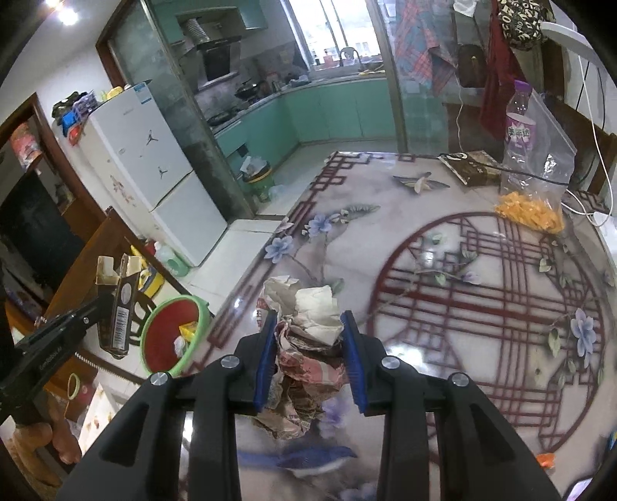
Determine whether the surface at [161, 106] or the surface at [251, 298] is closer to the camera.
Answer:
the surface at [251, 298]
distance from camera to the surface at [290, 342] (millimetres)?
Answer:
106 mm
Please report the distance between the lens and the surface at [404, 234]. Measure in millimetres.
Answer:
381 mm
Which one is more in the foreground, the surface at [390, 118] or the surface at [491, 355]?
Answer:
the surface at [491, 355]
